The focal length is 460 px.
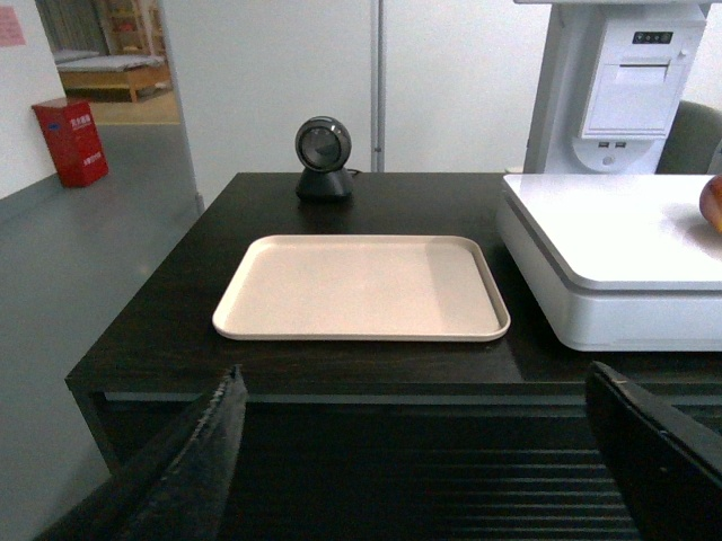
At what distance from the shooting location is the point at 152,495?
0.066 metres

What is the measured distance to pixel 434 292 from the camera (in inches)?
20.57

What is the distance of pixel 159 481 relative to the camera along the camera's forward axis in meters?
0.067

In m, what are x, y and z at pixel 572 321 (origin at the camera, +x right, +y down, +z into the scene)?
(0.177, 0.036, 0.401)

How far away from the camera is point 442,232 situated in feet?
2.175

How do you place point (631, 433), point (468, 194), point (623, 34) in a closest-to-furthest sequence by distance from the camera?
point (631, 433)
point (623, 34)
point (468, 194)

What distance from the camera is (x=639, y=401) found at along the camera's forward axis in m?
0.083

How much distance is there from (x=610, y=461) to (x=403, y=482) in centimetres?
40.4

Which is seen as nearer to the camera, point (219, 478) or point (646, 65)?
point (219, 478)

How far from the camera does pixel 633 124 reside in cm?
62.2

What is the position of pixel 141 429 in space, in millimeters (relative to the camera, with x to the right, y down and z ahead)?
(-222, 144, 436)

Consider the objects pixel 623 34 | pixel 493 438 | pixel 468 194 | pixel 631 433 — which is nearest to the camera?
pixel 631 433

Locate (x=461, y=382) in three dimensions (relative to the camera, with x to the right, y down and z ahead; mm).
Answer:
(79, 90, 399)

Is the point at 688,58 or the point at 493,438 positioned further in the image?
the point at 688,58

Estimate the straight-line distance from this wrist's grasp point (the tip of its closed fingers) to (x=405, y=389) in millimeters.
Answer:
312

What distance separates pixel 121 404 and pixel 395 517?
0.985 ft

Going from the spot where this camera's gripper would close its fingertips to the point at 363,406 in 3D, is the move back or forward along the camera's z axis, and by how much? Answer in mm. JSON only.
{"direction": "forward", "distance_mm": 321}

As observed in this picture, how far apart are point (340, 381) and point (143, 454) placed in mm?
335

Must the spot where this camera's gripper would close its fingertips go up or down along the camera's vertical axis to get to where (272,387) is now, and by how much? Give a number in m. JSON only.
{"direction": "down", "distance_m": 0.073}

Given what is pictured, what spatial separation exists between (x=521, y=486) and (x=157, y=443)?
467mm

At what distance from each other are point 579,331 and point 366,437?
21.7 cm

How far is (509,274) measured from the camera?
1.827 ft

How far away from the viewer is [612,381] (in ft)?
0.297

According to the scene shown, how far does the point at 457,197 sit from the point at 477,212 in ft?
0.228

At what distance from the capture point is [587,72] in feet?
1.974

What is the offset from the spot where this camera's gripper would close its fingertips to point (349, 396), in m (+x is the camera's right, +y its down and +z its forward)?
(-0.030, 0.084, 0.320)

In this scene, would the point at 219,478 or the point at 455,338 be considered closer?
the point at 219,478
